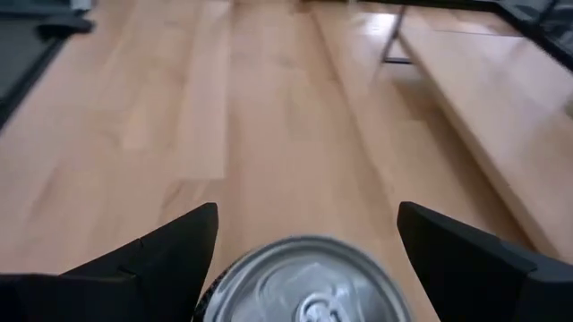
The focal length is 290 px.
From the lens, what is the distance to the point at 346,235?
226mm

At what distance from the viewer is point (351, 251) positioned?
9.0 centimetres

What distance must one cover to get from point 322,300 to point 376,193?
19.1cm

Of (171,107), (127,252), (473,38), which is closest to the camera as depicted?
(127,252)

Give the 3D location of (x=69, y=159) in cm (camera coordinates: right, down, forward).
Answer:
(-18.1, -0.3, 24.0)

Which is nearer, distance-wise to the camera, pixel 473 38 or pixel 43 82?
pixel 43 82

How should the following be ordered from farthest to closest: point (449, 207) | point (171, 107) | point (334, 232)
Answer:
point (171, 107), point (449, 207), point (334, 232)

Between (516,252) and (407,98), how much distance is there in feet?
1.061

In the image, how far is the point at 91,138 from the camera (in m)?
0.258

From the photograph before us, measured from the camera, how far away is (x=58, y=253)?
0.192 metres

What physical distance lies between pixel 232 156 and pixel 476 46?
342 millimetres

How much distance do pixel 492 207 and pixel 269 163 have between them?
20.7 centimetres

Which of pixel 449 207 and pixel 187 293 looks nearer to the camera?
pixel 187 293

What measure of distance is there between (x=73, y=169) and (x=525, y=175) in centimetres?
36.5

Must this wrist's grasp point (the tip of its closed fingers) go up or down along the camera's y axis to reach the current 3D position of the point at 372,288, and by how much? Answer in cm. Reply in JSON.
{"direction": "down", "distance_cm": 1.8}

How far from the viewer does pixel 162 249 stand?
6.9 cm

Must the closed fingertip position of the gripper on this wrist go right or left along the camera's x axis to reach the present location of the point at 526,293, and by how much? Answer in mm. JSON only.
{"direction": "right", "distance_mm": 37}

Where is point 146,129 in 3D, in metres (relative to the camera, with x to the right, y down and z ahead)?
(-0.131, -0.032, 0.273)

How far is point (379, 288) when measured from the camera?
8.4 cm

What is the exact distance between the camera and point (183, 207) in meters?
0.225

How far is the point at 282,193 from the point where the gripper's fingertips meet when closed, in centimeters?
13.6

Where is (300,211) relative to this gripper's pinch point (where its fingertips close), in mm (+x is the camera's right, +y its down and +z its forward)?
(2, 21, 126)

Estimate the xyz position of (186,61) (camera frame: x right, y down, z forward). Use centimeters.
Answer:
(-12.0, -12.5, 35.3)

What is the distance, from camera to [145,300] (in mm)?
62

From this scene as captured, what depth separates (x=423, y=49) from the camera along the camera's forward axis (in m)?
0.345

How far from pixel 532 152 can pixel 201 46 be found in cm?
37.6
